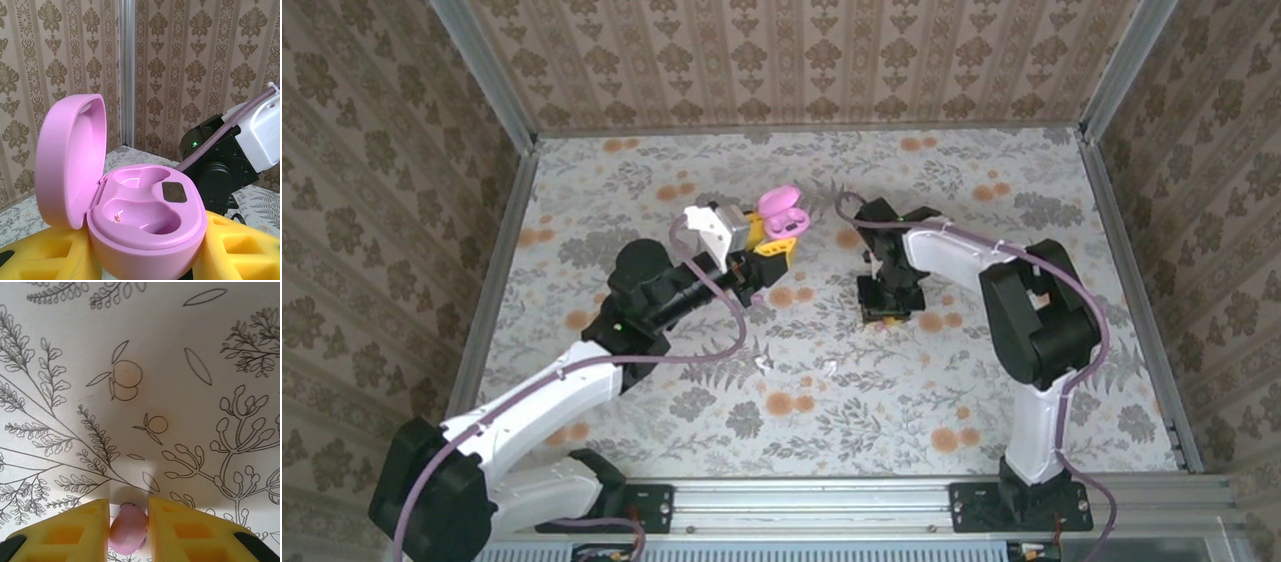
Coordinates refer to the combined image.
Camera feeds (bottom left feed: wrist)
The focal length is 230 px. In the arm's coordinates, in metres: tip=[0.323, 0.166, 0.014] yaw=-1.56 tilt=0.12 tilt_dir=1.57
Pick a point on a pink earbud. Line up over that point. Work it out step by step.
Pink earbud: at (128, 528)
Where the gripper would land: (128, 508)
Offset right in the image ≈ 0.001 m
Offset up in the image ≈ -0.003 m
Image right, in the arm's axes = (cos(yaw), sin(yaw)) = (cos(-1.56), sin(-1.56)) = (0.011, -1.000)
Image up, in the arm's axes = (-sin(yaw), cos(yaw)) = (1.000, 0.011)
Move = offset right × image right + offset up × image up = 0.001 × (0.011, -1.000) + (-0.003) × (1.000, 0.011) = (-0.003, -0.001) m
New position = tip + move = (0.323, 0.166) + (-0.003, -0.001) = (0.320, 0.165) m
Length of the move = √((-0.003)² + (-0.001)²) = 0.003 m
Lined up before the move (within 0.02 m)? 0.003 < 0.02, so yes
